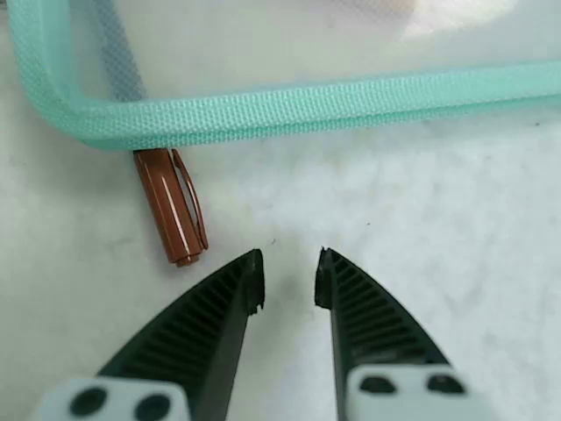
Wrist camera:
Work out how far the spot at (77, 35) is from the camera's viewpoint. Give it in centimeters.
15.7 cm
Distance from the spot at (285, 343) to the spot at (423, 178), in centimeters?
9.0 cm
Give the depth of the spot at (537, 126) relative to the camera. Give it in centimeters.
17.4 cm
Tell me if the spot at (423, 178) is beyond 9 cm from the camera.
yep
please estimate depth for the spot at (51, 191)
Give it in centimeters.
15.2 cm
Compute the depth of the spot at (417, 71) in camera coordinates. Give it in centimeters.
16.2 cm
